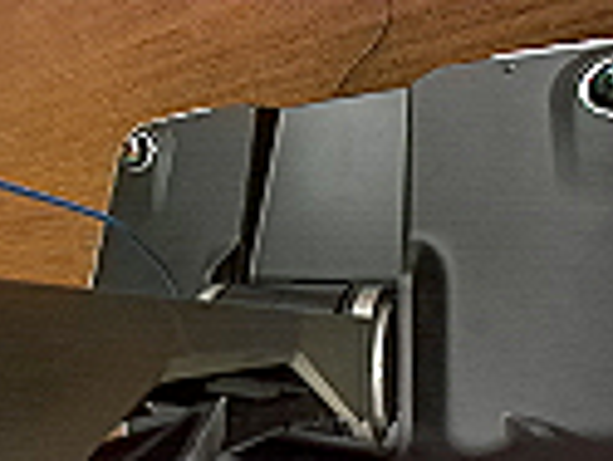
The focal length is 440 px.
Does the surface at (522, 115) lie beyond 22 cm of the camera? Answer yes or no. Yes
Length of the straight line joining the surface at (144, 301) and the surface at (326, 242)? Use a full sentence. The surface at (326, 242) lies at a distance from the surface at (144, 301) of about 31.7 cm.
Work out whether the surface at (610, 95) or the surface at (326, 242) is the more distant one. Use a full sentence. Out of the surface at (610, 95) and the surface at (326, 242), the one further from the camera is the surface at (326, 242).
What depth does the camera see the surface at (144, 301) at? Use a full sentence. Measured from the camera, the surface at (144, 301) is 17.8 cm away.
Which sits in front relative to the camera, the surface at (71, 399) or the surface at (159, 66)? Use a full sentence. Checking the surface at (71, 399) against the surface at (159, 66), the one with less depth is the surface at (71, 399).
distance camera the surface at (483, 169)
Use a full sentence. The depth of the surface at (483, 169) is 41.7 cm.
Estimate the real-world distance between the surface at (610, 95) and the surface at (159, 66). Use a full sentence. The surface at (159, 66) lies at a distance from the surface at (610, 95) of about 85.1 cm.
